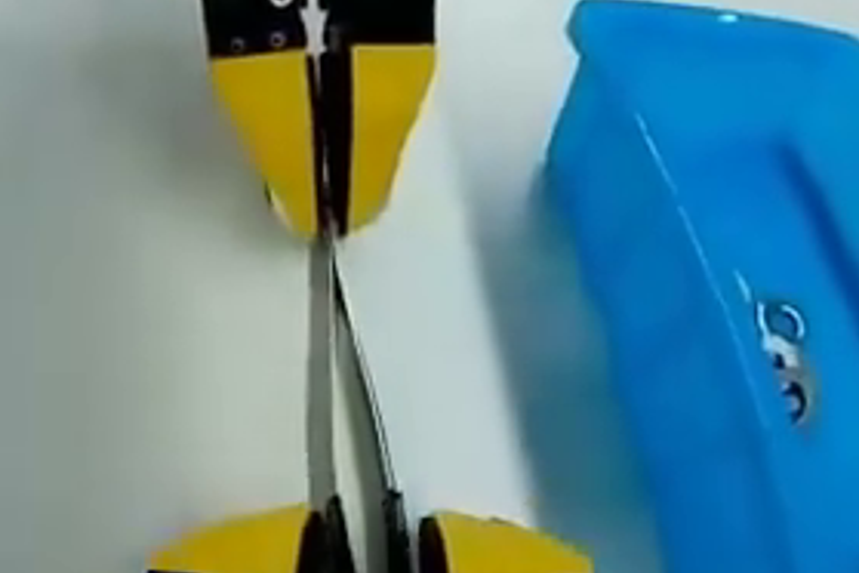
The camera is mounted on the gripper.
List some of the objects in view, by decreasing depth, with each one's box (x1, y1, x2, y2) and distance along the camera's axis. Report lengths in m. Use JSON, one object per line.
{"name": "small metal ring", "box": [757, 299, 807, 345], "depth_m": 0.160}
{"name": "small metal ring", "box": [779, 370, 819, 425], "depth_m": 0.145}

